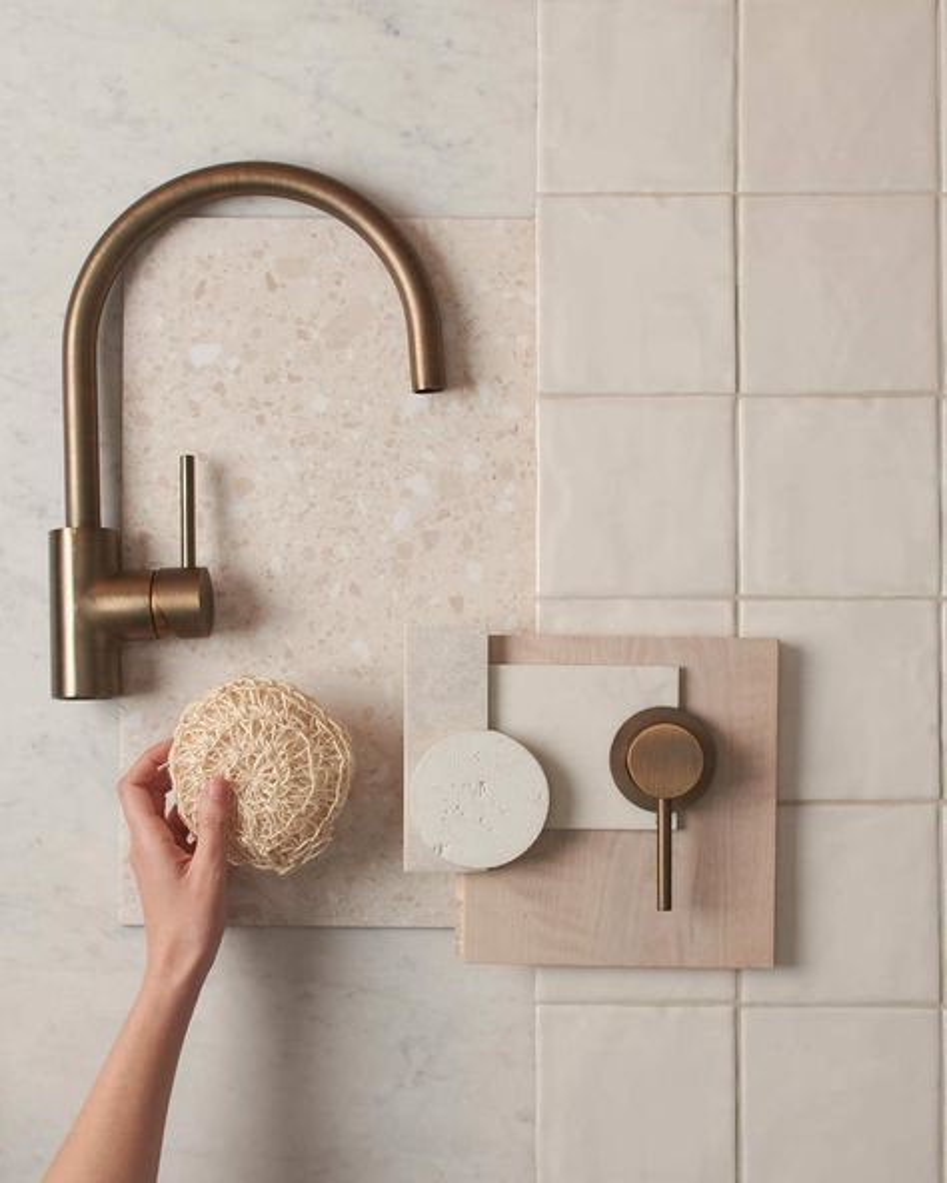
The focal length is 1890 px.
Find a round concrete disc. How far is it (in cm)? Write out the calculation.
Location: (478, 800)
Edges: (432, 746), (524, 850)
Apparent span = √((524 − 432)² + (850 − 746)²) = 139 px
True span ≈ 9.2 cm
Depth = focal length × true span ÷ apparent span = 1890 × 9.2 ÷ 139 = 125.1 cm
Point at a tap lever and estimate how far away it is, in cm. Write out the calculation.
Location: (188, 512)
Edges: (186, 454), (190, 566)
Apparent span = √((190 − 186)² + (566 − 454)²) = 112 px
True span ≈ 7.6 cm
Depth = focal length × true span ÷ apparent span = 1890 × 7.6 ÷ 112 = 128.2 cm
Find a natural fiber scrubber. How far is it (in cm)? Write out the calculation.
Location: (264, 770)
Edges: (212, 690), (320, 850)
Apparent span = √((320 − 212)² + (850 − 690)²) = 193 px
True span ≈ 12.4 cm
Depth = focal length × true span ÷ apparent span = 1890 × 12.4 ÷ 193 = 121.4 cm
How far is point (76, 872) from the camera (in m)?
1.320
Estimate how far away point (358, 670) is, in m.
1.309
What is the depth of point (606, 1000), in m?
1.288
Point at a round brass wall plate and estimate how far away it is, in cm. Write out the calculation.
Location: (674, 758)
Edges: (612, 774), (712, 740)
Apparent span = √((712 − 612)² + (774 − 740)²) = 106 px
True span ≈ 6.9 cm
Depth = focal length × true span ÷ apparent span = 1890 × 6.9 ÷ 106 = 123.0 cm
